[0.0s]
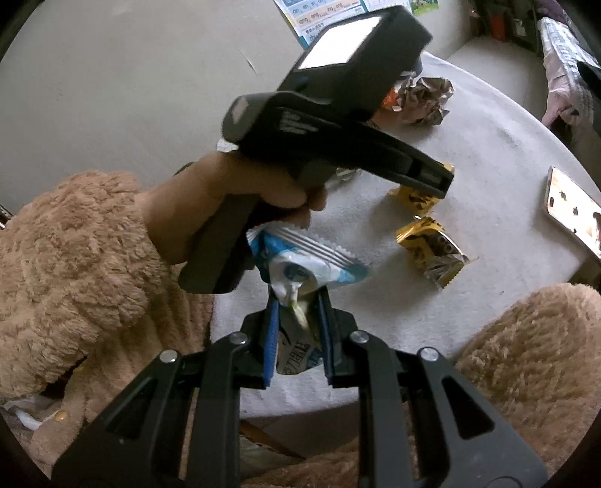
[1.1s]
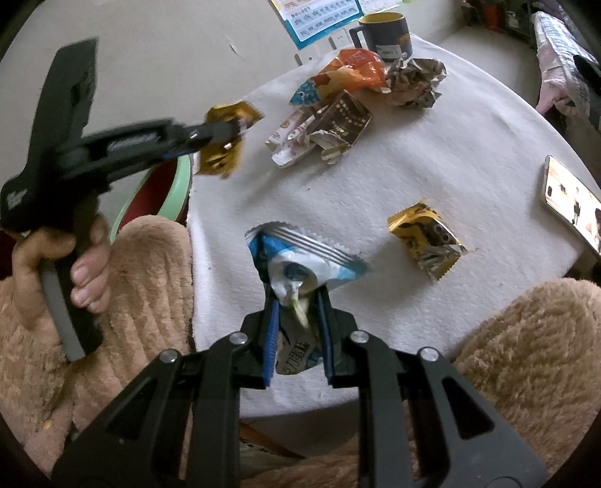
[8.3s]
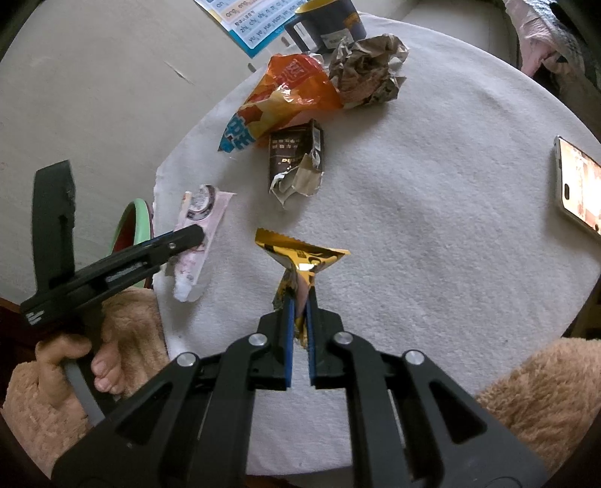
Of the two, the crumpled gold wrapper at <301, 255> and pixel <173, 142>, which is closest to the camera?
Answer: the crumpled gold wrapper at <301, 255>
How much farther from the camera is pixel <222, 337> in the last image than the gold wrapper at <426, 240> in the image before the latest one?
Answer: 4.5 centimetres
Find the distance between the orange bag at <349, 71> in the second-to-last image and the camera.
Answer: approximately 22.8 centimetres
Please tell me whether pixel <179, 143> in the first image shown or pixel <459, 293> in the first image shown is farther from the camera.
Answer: pixel <179, 143> in the first image shown
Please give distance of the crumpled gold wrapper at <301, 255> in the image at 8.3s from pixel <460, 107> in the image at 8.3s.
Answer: approximately 19.3 centimetres
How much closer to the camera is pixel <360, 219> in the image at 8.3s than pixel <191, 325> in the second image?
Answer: 6.6 centimetres
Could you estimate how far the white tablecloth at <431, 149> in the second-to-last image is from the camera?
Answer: approximately 20.4 centimetres
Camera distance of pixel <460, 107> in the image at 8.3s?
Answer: approximately 14.5 centimetres
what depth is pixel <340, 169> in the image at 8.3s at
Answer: approximately 18.9 centimetres
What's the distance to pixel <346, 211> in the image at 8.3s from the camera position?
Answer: approximately 17.4 centimetres
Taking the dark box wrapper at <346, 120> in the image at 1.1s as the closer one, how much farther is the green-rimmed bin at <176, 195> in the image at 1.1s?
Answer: approximately 8.7 centimetres
